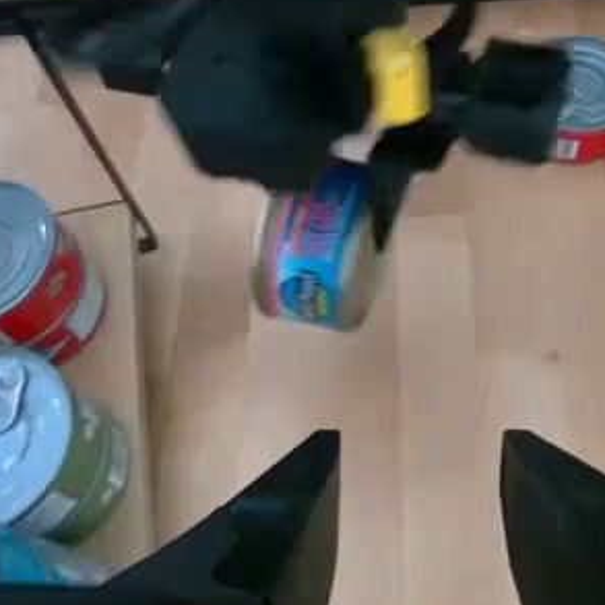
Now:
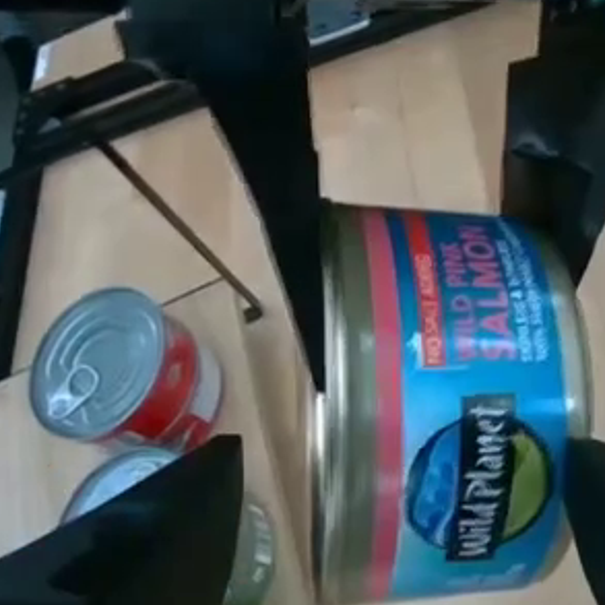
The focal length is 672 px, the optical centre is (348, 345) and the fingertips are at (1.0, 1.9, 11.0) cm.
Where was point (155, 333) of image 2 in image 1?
[44, 237]
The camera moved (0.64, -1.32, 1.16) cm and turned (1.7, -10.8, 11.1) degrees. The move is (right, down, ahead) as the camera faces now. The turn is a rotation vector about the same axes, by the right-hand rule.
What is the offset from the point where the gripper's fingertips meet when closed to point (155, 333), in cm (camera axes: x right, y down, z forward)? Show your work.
Same point in image 1: (44, 237)
Lens distortion: small
Corrected for the turn = (44, 237) rotated by (-1.7, 10.8, -11.1) degrees = (174, 308)
Disparity in y = 308 - 333 = -25 px
Pixels from centre = 308 - 345 = -37 px
Depth = (focal length * move down - pixels from centre * move ahead) / disparity = (672 * (-1.32) - (-37) * 1.16) / (-25) = (-887.04 - (-42.92)) / (-25) = -844.12 / (-25) = 33.8 cm
Right of the camera = (x - centre x) * depth / focal length = (155 - 348) * 33.8 / 672 = -9.7 cm
Down from the camera = (y - centre y) * depth / focal length = (333 - 345) * 33.8 / 672 = -0.6 cm
From the fingertips = (right, down, depth) - fingertips = (-9.7, -0.6, 33.8) - (1.0, 1.9, 11.0) = (-10.7, -2.5, 22.8) cm
Between the fingers? no
